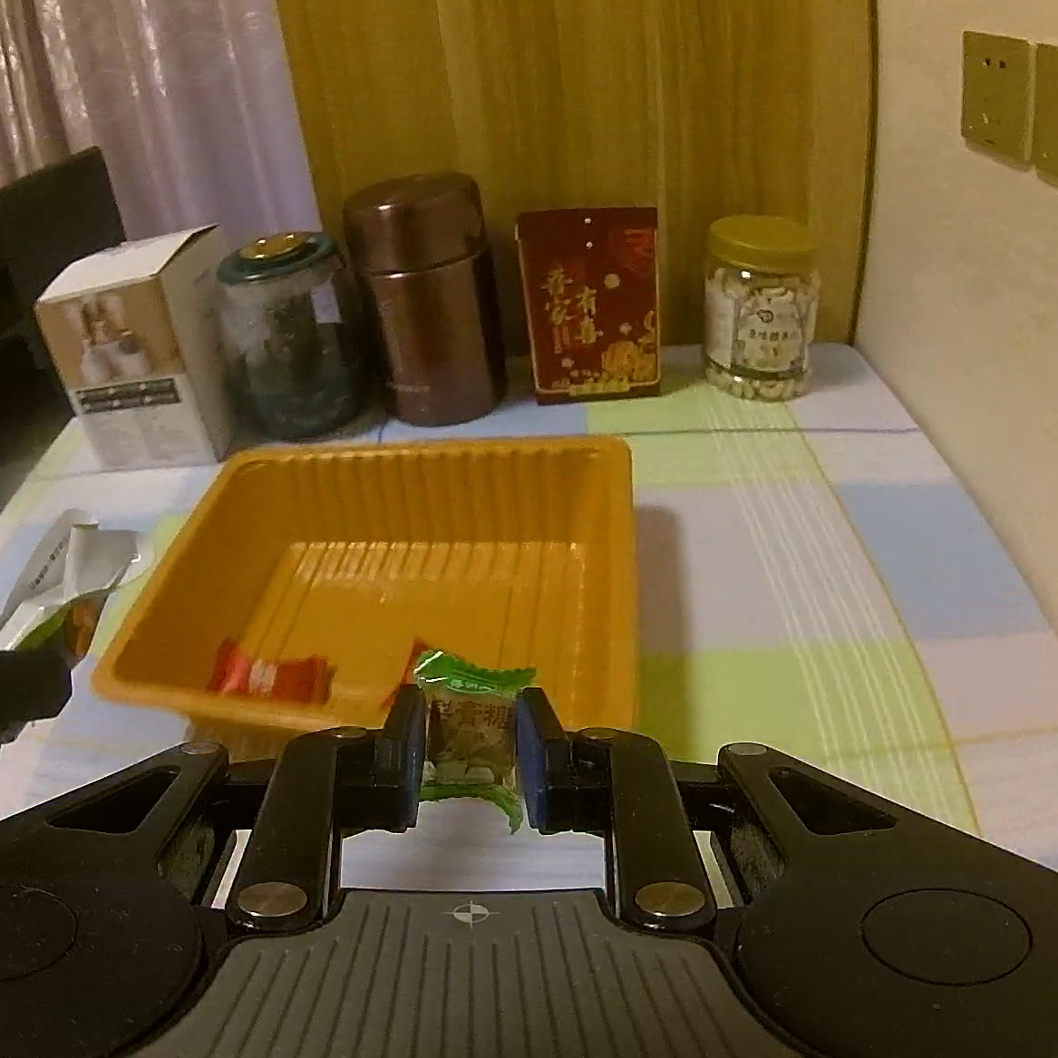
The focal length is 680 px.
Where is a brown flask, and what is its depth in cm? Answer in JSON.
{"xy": [413, 230], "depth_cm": 46.3}
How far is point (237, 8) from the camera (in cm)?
99.8
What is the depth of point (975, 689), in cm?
30.0
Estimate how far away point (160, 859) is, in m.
0.060
